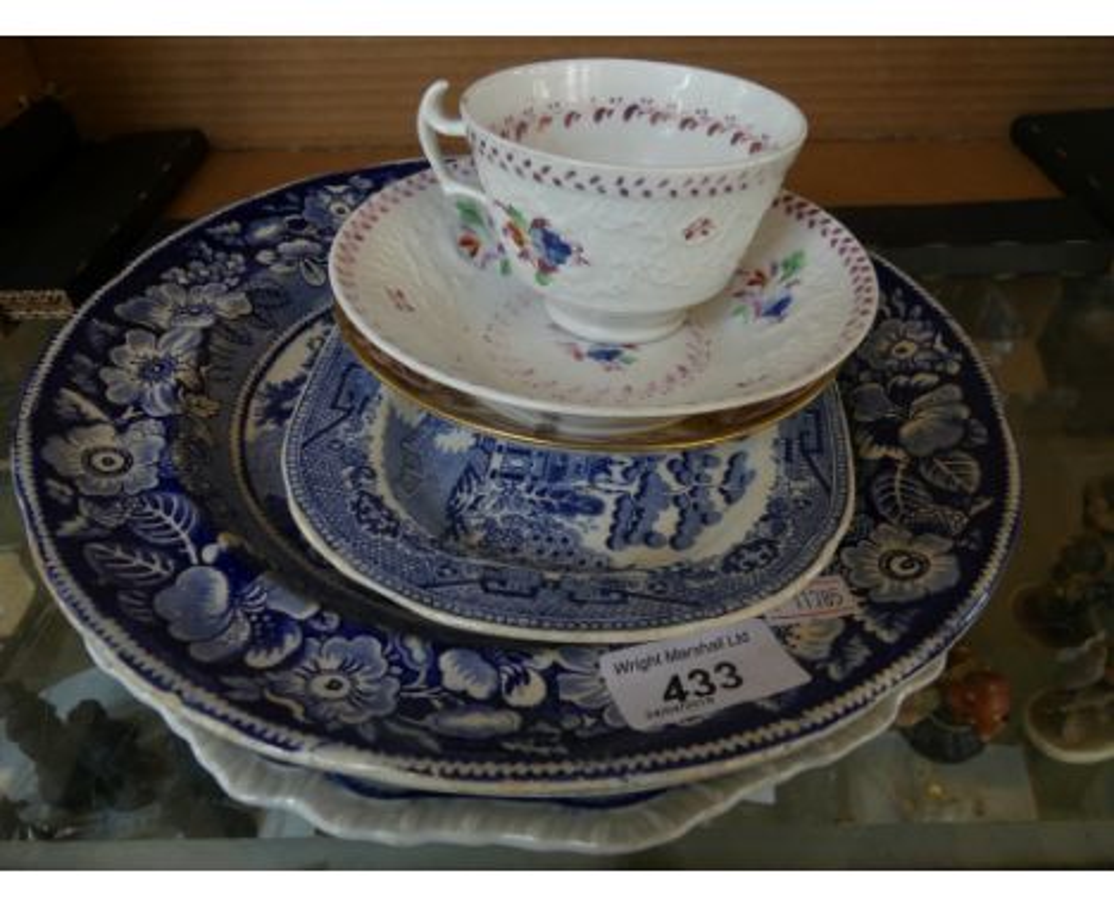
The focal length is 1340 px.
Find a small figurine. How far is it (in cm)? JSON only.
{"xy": [958, 710], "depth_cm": 35.6}
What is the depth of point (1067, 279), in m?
0.512
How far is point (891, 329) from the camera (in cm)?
43.0
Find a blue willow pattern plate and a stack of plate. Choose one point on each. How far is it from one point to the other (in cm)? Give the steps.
Blue willow pattern plate: pixel (377, 665), depth ≈ 31.9 cm
Stack of plate: pixel (501, 515), depth ≈ 36.9 cm
Offset in the image plane ≈ 4.3 cm
Depth offset = 36.9 − 31.9 = 5.0 cm
Total distance = √(offset in the image plane² + depth offset²) = √(4.3² + 5.0²) = 6.6 cm
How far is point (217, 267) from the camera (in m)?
0.445
